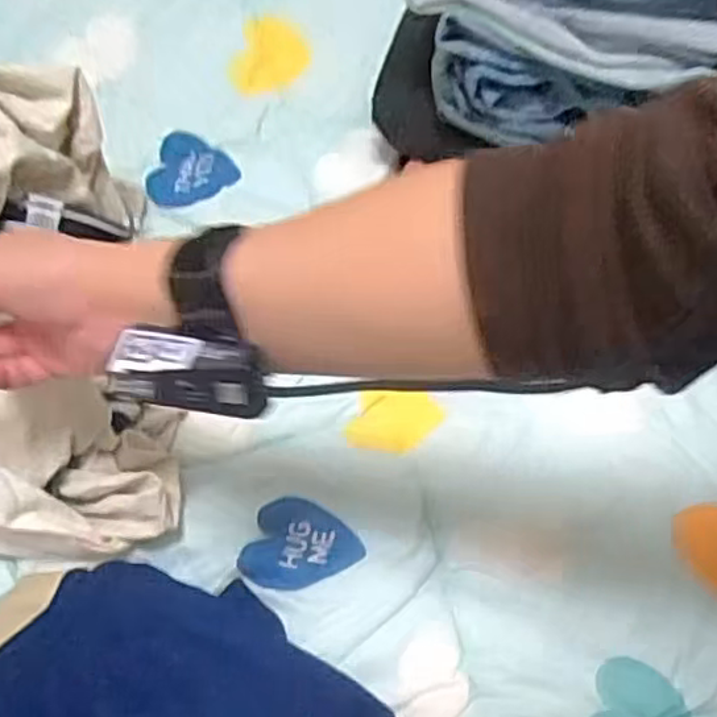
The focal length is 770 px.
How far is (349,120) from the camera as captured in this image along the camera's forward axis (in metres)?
0.807

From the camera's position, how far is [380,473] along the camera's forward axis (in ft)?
2.036

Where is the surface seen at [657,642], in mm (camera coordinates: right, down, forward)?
(220, 209, 523)

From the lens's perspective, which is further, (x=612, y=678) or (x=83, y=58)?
(x=83, y=58)

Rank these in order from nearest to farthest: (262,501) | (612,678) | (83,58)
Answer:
(612,678), (262,501), (83,58)

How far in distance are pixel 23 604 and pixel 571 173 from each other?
47.3 cm

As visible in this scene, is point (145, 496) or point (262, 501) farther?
point (262, 501)

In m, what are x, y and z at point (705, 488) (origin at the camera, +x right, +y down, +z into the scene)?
(0.269, 0.104, 0.577)

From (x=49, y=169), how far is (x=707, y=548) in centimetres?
56.9

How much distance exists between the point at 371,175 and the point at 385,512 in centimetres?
34.0

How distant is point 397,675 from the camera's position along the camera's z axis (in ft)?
1.722

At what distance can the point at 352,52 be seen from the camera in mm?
838

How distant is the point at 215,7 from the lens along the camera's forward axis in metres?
0.879

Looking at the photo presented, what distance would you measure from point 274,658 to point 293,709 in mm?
37

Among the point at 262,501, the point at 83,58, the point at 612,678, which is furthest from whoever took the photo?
the point at 83,58

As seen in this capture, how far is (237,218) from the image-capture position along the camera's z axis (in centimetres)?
78.2

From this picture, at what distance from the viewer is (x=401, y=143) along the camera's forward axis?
745mm

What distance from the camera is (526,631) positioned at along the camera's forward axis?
1.774 ft

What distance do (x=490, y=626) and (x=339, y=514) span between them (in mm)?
148

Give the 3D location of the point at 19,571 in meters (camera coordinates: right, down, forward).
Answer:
(-0.259, 0.168, 0.584)

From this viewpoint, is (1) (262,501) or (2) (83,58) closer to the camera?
(1) (262,501)

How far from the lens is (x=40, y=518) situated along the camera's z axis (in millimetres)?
536

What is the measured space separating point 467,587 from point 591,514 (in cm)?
11.5
